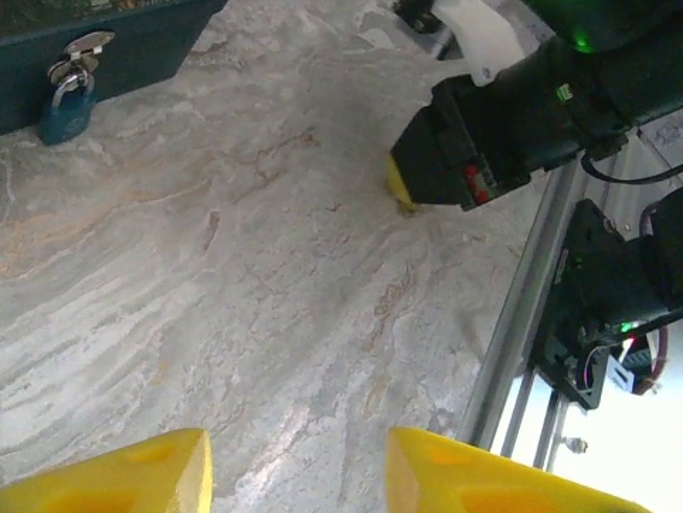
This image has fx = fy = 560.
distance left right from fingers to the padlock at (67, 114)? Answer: Estimate: 10.4 cm left.
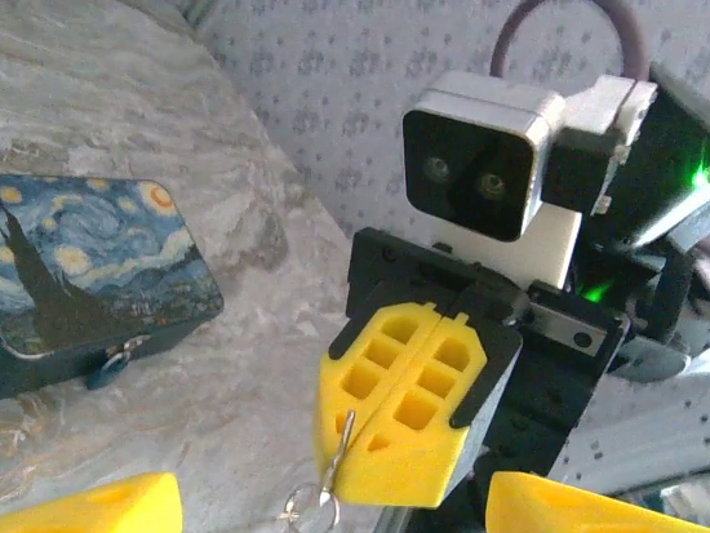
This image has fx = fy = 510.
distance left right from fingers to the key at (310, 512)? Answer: Estimate: 2.0 cm left.
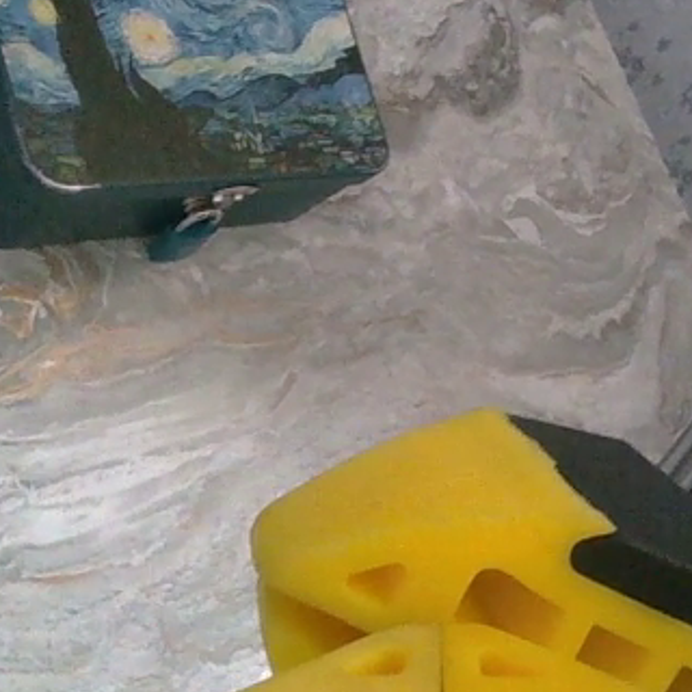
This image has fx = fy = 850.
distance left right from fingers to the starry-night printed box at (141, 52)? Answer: Estimate: 11.6 cm left.
